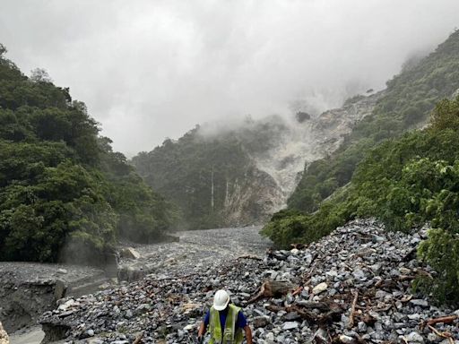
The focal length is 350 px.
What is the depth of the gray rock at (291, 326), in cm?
814.8
